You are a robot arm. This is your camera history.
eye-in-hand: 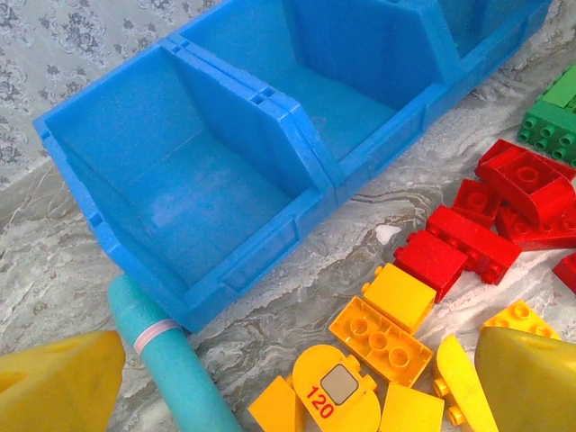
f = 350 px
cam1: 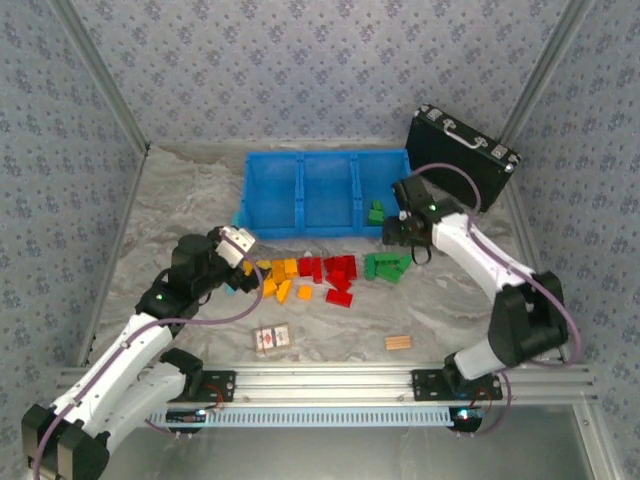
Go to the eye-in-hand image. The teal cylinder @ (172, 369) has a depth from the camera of 25 centimetres.
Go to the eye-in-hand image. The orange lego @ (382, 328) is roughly 3 centimetres across.
